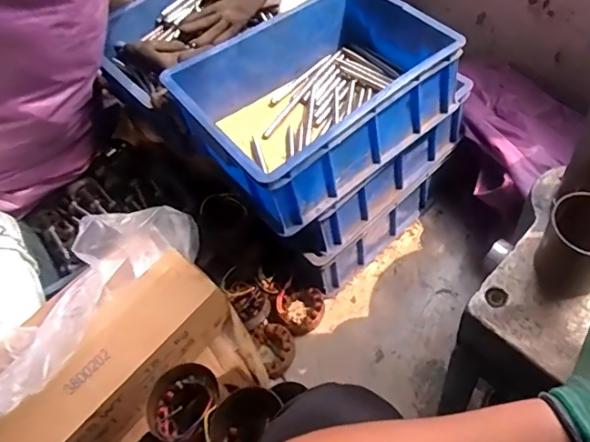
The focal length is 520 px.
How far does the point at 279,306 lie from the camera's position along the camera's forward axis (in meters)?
0.982

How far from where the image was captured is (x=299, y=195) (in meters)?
0.732

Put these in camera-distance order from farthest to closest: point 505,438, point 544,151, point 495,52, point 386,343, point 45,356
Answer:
point 495,52, point 386,343, point 544,151, point 45,356, point 505,438

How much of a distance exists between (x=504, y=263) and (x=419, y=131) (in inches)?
14.17

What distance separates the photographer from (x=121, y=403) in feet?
2.590

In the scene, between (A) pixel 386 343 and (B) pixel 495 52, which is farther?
(B) pixel 495 52

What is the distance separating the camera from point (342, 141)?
71.7 centimetres

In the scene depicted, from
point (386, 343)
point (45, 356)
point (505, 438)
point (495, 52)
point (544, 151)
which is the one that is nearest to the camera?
point (505, 438)

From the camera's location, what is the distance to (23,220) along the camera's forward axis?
43.90 inches

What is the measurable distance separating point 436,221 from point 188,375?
0.573 m

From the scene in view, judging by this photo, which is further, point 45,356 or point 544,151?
point 544,151

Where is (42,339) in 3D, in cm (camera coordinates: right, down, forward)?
(-32.2, 15.0, 77.6)

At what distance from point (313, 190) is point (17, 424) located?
18.84 inches

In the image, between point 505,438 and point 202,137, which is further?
point 202,137

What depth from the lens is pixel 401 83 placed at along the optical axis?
2.369 ft

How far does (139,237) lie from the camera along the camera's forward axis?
847 mm

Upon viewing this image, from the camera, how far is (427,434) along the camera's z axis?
0.374 metres

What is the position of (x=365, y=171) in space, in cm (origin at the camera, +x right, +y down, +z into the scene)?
(11.6, -8.0, 80.4)

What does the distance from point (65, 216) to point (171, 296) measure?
1.474 feet

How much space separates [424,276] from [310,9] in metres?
0.548

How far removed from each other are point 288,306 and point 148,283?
0.919 feet

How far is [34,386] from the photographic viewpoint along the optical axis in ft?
2.383

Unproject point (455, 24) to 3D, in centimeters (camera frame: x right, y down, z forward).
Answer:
(40.8, -49.8, 120.7)
